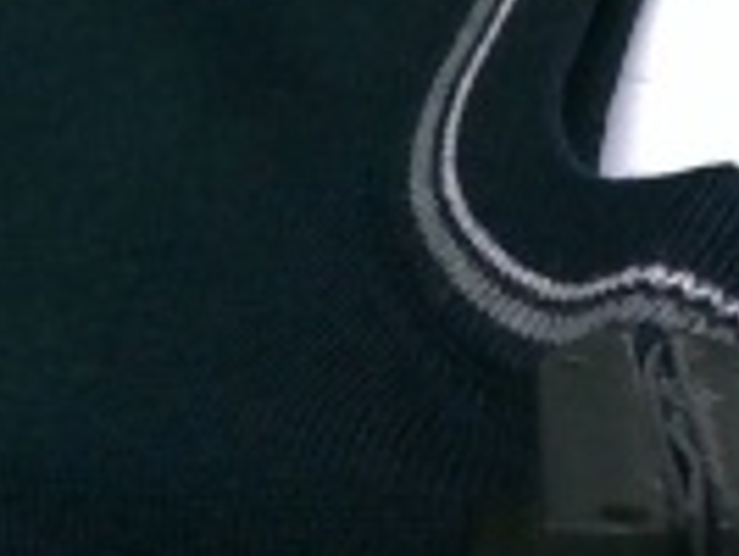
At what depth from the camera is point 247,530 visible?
16.0 cm

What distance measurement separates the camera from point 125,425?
0.18m

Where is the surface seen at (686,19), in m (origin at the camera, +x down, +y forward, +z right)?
(-0.052, 0.241, 0.064)

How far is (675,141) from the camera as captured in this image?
214mm

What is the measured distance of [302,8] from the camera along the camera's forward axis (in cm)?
23.8

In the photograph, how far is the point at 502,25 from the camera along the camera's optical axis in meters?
0.22

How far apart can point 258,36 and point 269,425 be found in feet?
0.30

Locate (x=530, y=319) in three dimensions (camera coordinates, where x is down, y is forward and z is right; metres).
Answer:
(0.006, 0.172, 0.024)

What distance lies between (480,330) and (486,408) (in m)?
0.01

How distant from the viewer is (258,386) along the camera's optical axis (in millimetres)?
179

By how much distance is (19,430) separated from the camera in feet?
0.59

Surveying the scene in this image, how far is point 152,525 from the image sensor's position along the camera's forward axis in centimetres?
16.4

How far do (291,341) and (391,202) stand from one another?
0.100 ft

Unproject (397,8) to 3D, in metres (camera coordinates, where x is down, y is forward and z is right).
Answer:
(-0.050, 0.233, 0.006)

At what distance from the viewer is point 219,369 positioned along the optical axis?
0.18 m
